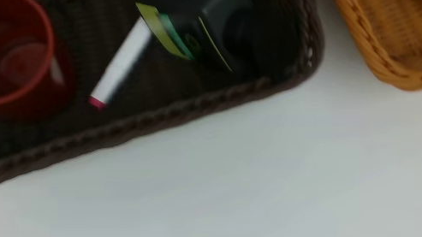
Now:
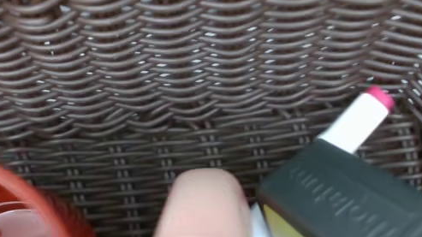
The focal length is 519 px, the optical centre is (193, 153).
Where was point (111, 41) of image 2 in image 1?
out of view
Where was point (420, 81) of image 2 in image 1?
out of view
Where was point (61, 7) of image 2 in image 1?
out of view
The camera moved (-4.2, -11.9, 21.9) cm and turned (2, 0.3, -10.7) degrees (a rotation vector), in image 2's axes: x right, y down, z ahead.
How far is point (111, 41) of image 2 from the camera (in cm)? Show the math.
Same point in image 1: out of view, so can't triangulate
Depth ~ 19.3 cm
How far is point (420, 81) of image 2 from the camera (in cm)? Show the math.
Same point in image 1: out of view, so can't triangulate
Depth ~ 22.8 cm
